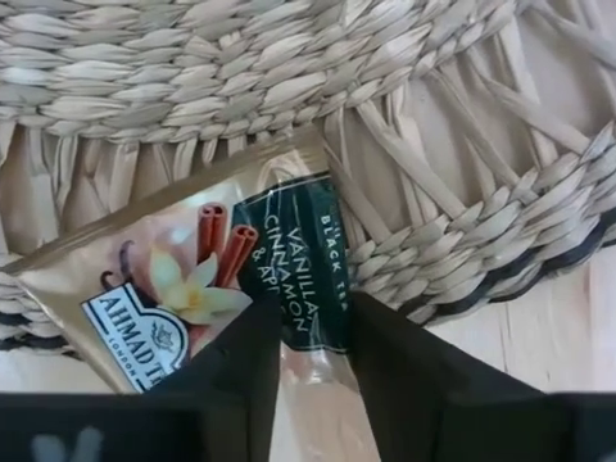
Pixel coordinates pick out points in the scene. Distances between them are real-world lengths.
How far is the point at column 254, row 290 located from the point at column 374, row 240? -> Around 1.1 in
As seen in the photo, which lies farther from the camera: the point at column 525, row 372 or the point at column 374, row 240? -> The point at column 525, row 372
distance from the point at column 243, row 289 to the point at column 525, row 372? -> Around 3.0 in
Measure the straight-line distance from the point at column 399, row 375 to the point at column 580, row 214. -> Around 2.2 in
is the point at column 580, row 214 more distant from the lens than the point at column 399, row 375 -> Yes
Could you estimate how far the point at column 404, row 80 is from the camera? -> Around 3.4 in
What's the depth to the point at column 254, row 290? -> Around 3.7 in
